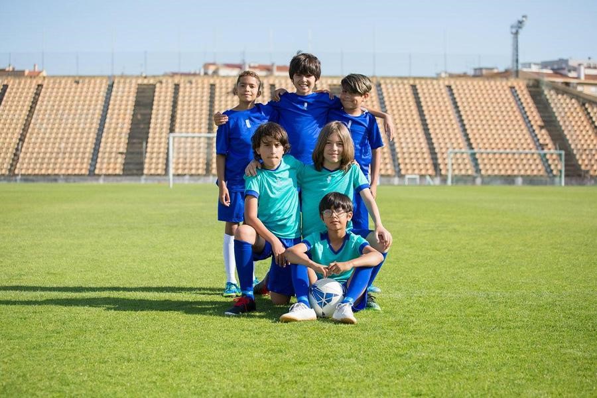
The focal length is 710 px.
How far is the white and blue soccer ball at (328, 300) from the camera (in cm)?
530.5
